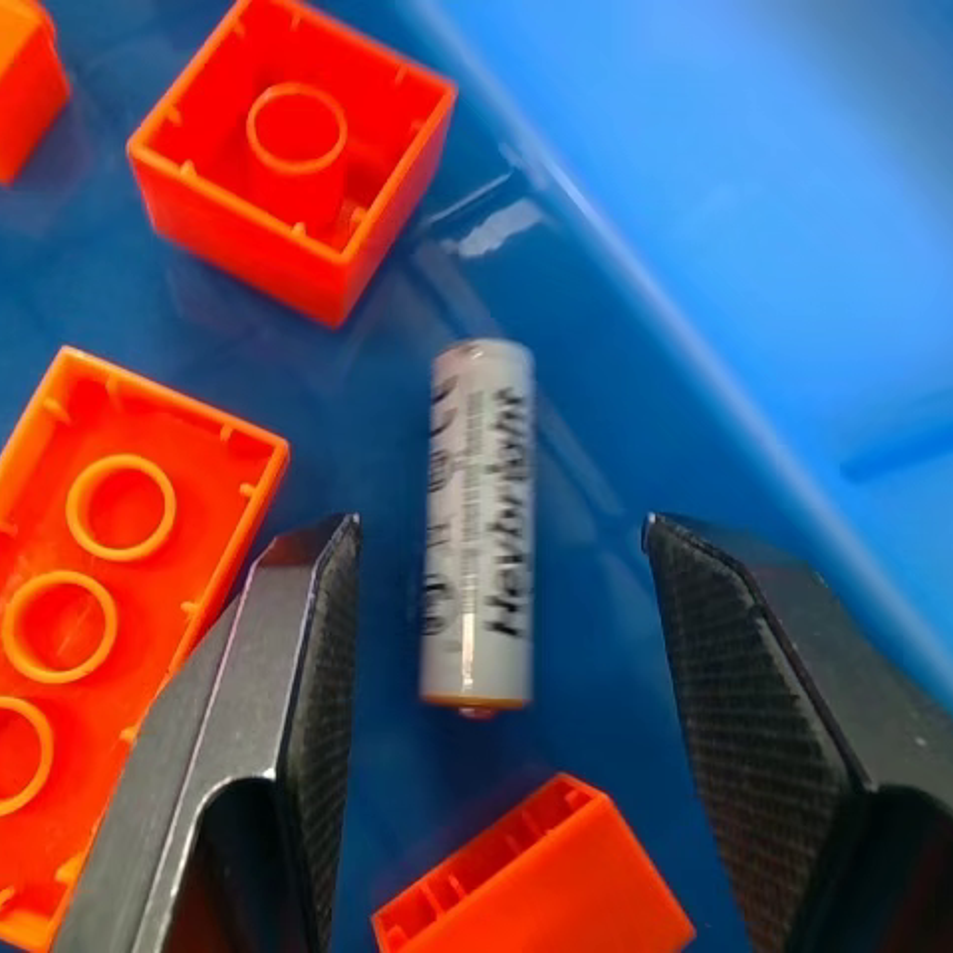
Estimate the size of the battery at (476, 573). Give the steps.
Physical size ≈ 5.1 cm
Endpoints: (475, 715), (479, 340)
Apparent size = √((479 - 475)² + (715 - 340)²) = 375 px
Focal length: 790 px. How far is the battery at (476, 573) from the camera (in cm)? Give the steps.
Depth = focal length · physical size / apparent size = 790 · 5.1 / 375 = 10.7 cm
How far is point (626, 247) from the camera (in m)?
0.130
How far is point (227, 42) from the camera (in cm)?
11.0
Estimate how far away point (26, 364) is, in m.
0.115
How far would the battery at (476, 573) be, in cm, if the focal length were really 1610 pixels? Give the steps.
Depth = focal length · physical size / apparent size = 1610 · 5.1 / 375 = 21.9 cm
